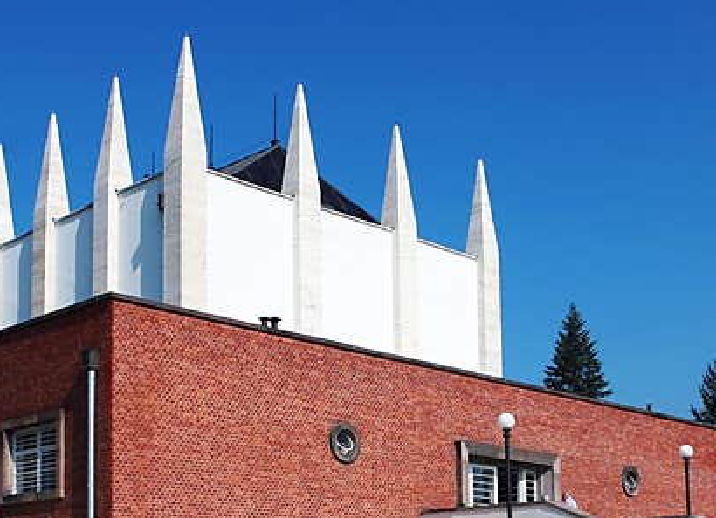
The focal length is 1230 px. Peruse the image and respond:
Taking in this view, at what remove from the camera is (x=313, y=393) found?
25.0 meters

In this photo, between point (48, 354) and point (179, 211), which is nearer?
point (48, 354)

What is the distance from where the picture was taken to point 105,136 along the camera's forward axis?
3984cm

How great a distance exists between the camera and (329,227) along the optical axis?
40084mm

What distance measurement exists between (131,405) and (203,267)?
1452 centimetres

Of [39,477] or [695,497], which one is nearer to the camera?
[39,477]

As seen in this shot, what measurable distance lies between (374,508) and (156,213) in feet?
49.1

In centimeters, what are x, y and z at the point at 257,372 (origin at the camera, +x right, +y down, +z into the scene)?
(-194, 221, 2394)

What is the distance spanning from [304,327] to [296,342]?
13088 mm

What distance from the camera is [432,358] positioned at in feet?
138

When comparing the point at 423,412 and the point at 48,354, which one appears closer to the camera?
the point at 48,354

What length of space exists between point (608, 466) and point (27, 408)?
53.2 feet

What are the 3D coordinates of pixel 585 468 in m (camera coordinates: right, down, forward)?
(6.02, 5.54, 31.92)

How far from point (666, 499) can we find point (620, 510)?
108 inches

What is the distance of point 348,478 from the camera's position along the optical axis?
82.9ft

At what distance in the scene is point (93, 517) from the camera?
2105 cm

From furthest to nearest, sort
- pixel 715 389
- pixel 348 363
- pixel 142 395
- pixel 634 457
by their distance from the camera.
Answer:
pixel 715 389 > pixel 634 457 > pixel 348 363 > pixel 142 395

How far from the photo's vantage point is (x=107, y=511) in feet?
68.8

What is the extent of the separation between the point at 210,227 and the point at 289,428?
13.4 metres

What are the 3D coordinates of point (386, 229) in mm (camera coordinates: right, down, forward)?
(999, -989, 42173)

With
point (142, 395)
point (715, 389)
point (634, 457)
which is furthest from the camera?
point (715, 389)

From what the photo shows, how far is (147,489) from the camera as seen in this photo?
21486 mm

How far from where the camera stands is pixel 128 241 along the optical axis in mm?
38588
